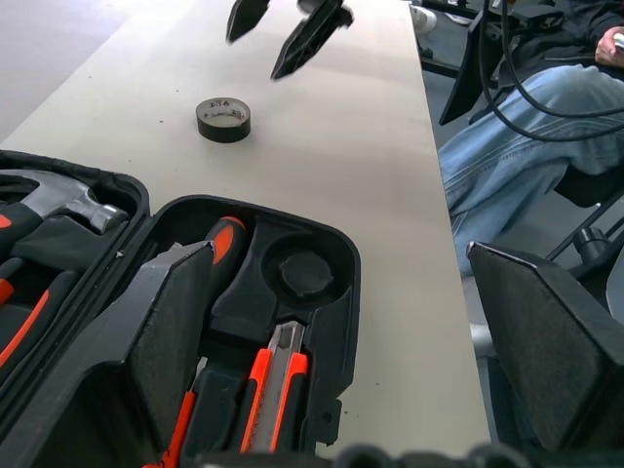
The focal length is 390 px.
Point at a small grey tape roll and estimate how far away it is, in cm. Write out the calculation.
Position in the image: (224, 117)
Edge pixels: (197, 120), (250, 120)
Apparent size = 250 - 197 = 53 px
Actual size ≈ 4.8 cm
Distance = focal length * actual size / apparent size = 390 * 4.8 / 53 = 35.3 cm
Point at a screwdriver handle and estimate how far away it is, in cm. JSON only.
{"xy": [226, 236], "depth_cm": 24.4}
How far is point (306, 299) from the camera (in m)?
0.236
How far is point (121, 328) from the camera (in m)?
0.063
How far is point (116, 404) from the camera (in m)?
0.060
